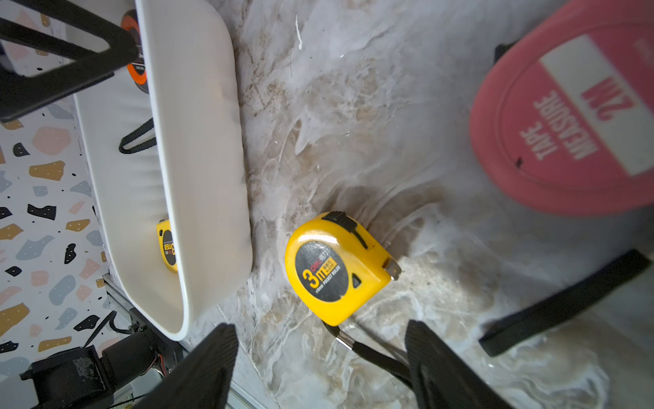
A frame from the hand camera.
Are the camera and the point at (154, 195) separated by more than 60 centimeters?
No.
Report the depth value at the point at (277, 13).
Around 14.6 centimeters.
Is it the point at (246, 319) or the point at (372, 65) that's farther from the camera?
The point at (246, 319).
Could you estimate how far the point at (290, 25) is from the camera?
Around 14.3 centimeters.
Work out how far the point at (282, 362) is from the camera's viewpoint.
Around 20.9 centimeters.
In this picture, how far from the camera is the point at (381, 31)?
Around 11.3 centimeters.
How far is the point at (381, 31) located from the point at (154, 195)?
Around 27.0 centimeters.
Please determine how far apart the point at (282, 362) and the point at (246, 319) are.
Around 5.3 centimeters.
